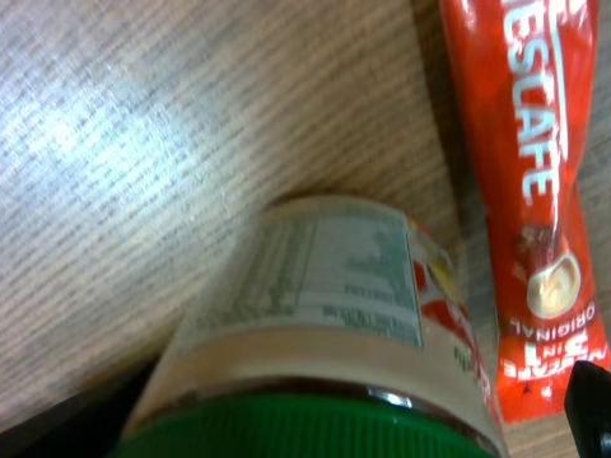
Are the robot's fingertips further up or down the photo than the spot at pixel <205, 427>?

up

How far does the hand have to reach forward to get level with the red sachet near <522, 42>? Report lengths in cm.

around 1.2 cm

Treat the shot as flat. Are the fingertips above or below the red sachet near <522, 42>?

below

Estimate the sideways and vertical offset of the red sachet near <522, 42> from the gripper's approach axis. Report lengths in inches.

right 1.1 in, then up 2.8 in

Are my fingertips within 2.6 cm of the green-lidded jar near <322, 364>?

nope

